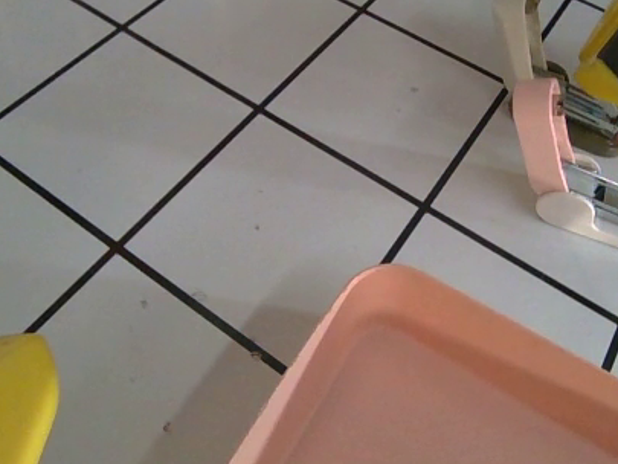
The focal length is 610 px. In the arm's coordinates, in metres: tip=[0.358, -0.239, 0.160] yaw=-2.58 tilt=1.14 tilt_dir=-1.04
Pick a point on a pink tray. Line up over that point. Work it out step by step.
Pink tray: pixel (424, 402)
Where the gripper would land: below the image
Error right in the image ≈ 0.039 m
Error up in the image ≈ 0.038 m
Image right, in the arm's axes = (cos(yaw), sin(yaw)) = (cos(-2.58), sin(-2.58)) = (-0.846, -0.533)
Image up, in the arm's axes = (-sin(yaw), cos(yaw)) = (0.533, -0.846)
Move = error right * image right + error up * image up = 0.039 * (-0.846, -0.533) + 0.038 * (0.533, -0.846) = (-0.013, -0.053) m
New position = tip + move = (0.358, -0.239) + (-0.013, -0.053) = (0.345, -0.292) m
Distance to move = sqrt((-0.013)^2 + (-0.053)^2) = 0.055 m
Already lined up (within 0.02 m)? 0.055 >= 0.02, so no
